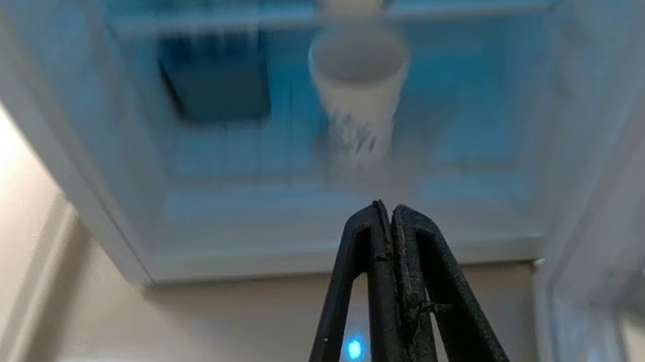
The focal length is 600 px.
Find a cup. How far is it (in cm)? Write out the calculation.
Pixel: (360, 55)
Opposite edges: (318, 95), (399, 95)
Span in the image = 399 - 318 = 81 px
Actual span: about 5.9 cm
Distance from the camera = focal length * actual span / span in the image = 600 * 5.9 / 81 = 43.7 cm
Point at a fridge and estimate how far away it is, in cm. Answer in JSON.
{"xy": [613, 41], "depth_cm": 30.8}
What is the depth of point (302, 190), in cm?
49.7
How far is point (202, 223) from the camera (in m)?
0.486
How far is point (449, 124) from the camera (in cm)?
51.8
